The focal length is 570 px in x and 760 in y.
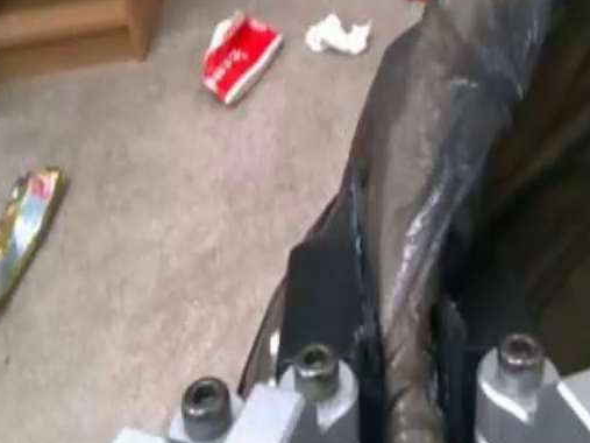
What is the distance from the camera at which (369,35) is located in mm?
996

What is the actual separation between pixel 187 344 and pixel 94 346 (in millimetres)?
114

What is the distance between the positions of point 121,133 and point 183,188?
17.1 cm

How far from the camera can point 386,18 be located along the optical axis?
103.1cm

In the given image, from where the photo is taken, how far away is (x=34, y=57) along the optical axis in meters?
1.08

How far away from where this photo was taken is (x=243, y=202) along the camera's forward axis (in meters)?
0.80

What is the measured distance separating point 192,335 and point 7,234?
0.30 meters

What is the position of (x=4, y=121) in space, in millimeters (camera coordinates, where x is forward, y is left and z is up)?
(1011, 496, 128)

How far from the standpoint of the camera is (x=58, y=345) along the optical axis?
70.6cm

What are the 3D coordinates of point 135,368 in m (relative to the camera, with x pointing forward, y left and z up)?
(0.666, 0.180, -0.125)

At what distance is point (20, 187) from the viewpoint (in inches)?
33.36

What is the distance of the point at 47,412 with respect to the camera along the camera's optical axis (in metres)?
0.65

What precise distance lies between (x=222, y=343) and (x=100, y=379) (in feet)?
0.46

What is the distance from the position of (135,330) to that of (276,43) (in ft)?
1.55

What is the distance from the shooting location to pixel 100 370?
675mm

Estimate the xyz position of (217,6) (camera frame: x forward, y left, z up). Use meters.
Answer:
(1.153, 0.154, 0.323)

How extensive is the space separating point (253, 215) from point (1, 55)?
60.2 centimetres

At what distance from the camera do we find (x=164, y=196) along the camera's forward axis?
83.6cm

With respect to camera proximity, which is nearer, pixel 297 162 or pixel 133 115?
pixel 297 162
